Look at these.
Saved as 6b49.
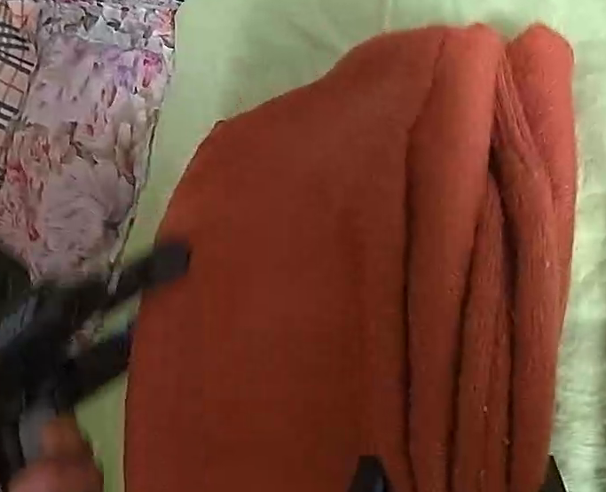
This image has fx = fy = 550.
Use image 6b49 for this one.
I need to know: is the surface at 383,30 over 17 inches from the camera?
No.

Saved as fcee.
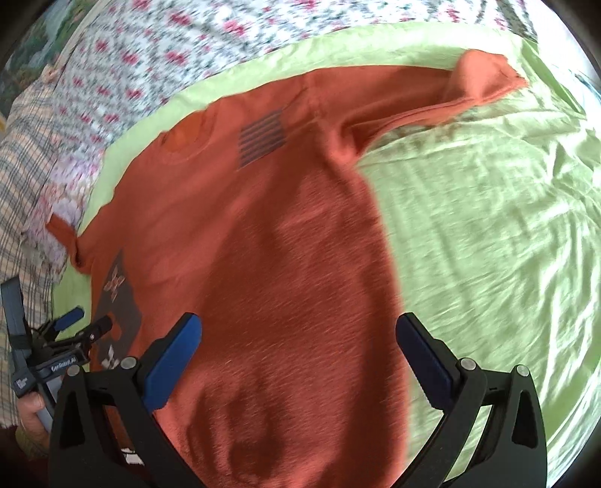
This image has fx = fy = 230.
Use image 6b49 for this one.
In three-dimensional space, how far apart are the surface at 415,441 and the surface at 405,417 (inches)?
Approximately 0.3 inches.

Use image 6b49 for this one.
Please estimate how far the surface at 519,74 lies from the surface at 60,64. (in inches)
26.1 inches

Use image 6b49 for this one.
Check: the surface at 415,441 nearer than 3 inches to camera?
No.

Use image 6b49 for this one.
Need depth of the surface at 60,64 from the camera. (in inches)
Roughly 25.1 inches from the viewpoint.

